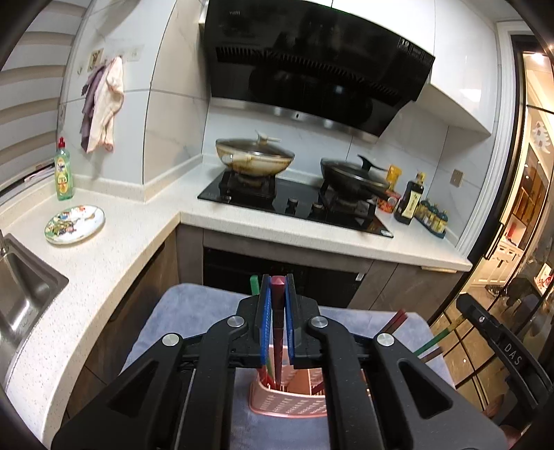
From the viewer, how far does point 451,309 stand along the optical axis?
2.936 feet

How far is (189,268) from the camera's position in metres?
0.722

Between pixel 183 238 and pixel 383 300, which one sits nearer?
pixel 183 238

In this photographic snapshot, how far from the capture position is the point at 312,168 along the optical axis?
1.130 meters

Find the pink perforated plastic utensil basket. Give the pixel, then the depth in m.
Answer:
(287, 403), 0.191 m

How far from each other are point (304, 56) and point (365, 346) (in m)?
0.874

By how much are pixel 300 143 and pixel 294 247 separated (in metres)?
0.646

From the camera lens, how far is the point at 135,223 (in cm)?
48.3

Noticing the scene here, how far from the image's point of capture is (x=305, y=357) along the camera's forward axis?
0.213 ft

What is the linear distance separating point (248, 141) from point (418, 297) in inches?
40.74

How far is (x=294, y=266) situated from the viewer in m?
0.708

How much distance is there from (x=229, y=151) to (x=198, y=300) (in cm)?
49.7

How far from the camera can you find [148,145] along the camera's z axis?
54.1 centimetres

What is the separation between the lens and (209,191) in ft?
2.465

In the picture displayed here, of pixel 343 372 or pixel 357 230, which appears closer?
pixel 343 372

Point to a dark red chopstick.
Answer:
[277, 332]

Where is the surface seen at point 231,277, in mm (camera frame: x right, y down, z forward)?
(-166, 193, 741)

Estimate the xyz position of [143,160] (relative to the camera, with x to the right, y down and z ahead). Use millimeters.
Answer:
(-409, -196, 534)

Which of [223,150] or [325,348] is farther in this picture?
[223,150]

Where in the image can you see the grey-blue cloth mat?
[179,312]
